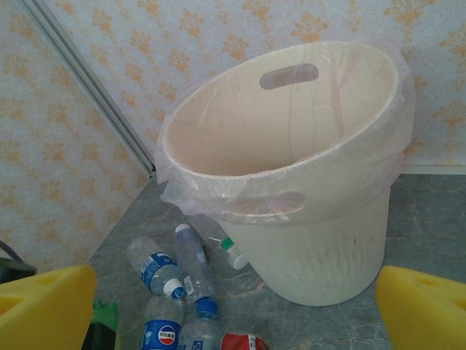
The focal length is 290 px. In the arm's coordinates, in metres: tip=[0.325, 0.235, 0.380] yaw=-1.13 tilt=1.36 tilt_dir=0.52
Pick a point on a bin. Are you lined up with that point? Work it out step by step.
Bin: pixel (320, 248)
Going straight down, the gripper lands: below the picture
Offset right in the picture ~ 0.023 m
Offset up in the picture ~ 0.136 m
Picture right, in the arm's axes = (cos(yaw), sin(yaw)) = (cos(-1.13), sin(-1.13)) = (0.427, -0.904)
Picture up, in the arm's axes = (-sin(yaw), cos(yaw)) = (0.904, 0.427)
Move = offset right * picture right + offset up * picture up = 0.023 * (0.427, -0.904) + 0.136 * (0.904, 0.427) = (0.133, 0.037) m
New position = tip + move = (0.325, 0.235) + (0.133, 0.037) = (0.458, 0.272) m
Length of the move = sqrt(0.133**2 + 0.037**2) = 0.138 m
Lined up (within 0.02 m)? 0.138 >= 0.02, so no
